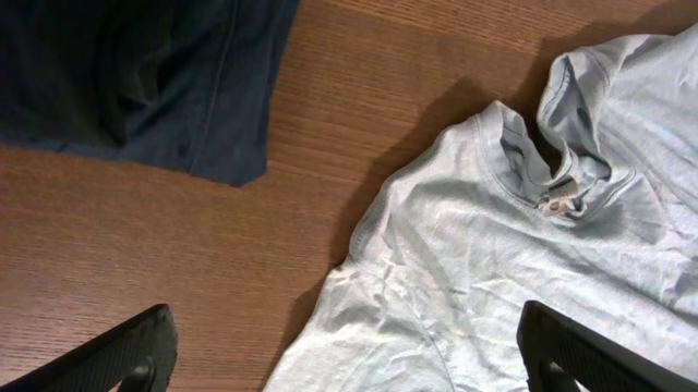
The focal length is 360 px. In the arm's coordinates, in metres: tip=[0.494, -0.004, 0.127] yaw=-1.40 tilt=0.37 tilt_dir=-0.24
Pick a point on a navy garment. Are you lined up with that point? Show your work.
Navy garment: at (197, 130)
Spot straight below the gripper: (315, 225)
Gap right in the picture ≈ -0.058 m
Gap up in the picture ≈ 0.057 m
Picture right, in the arm's axes = (cos(yaw), sin(yaw)) = (cos(-1.40), sin(-1.40)) = (0.170, -0.985)
Picture up, in the arm's axes = (-sin(yaw), cos(yaw)) = (0.985, 0.170)
Move = gap right × picture right + gap up × picture up = -0.058 × (0.170, -0.985) + 0.057 × (0.985, 0.170) = (0.046, 0.067) m
Goal = tip + move = (0.494, -0.004) + (0.046, 0.067) = (0.540, 0.063) m
Distance to move = √(0.046² + 0.067²) = 0.081 m
Lined up (within 0.02 m)? 0.081 ≥ 0.02, so no
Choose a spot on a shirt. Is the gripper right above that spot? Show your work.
Shirt: at (491, 233)
Spot straight below the gripper: (315, 225)
Gap right in the picture ≈ 0.120 m
Gap up in the picture ≈ -0.008 m
Picture right, in the arm's axes = (cos(yaw), sin(yaw)) = (cos(-1.40), sin(-1.40)) = (0.170, -0.985)
Picture up, in the arm's axes = (-sin(yaw), cos(yaw)) = (0.985, 0.170)
Move = gap right × picture right + gap up × picture up = 0.120 × (0.170, -0.985) + (-0.008) × (0.985, 0.170) = (0.013, -0.120) m
Goal = tip + move = (0.494, -0.004) + (0.013, -0.120) = (0.507, -0.124) m
Distance to move = √(0.013² + (-0.120)²) = 0.121 m
Lined up (within 0.02 m)? 0.121 ≥ 0.02, so no
